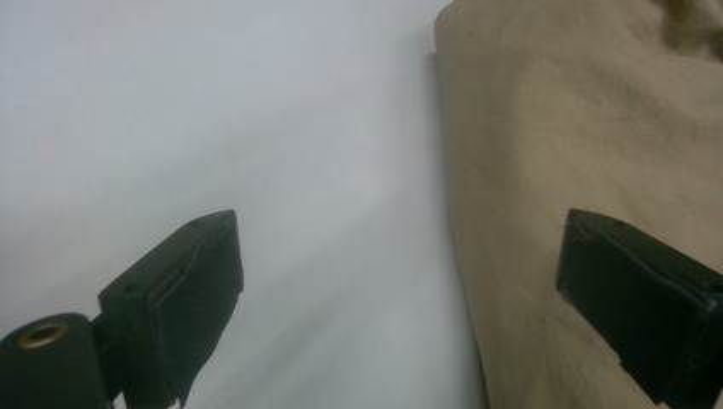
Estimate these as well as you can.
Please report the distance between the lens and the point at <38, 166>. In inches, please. 7.0
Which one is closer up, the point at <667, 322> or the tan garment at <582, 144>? point at <667, 322>
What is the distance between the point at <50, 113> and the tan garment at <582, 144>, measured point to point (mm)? 286
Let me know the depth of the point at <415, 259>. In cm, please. 18.2
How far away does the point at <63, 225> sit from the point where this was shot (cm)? 16.3
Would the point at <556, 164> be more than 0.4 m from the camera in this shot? No.
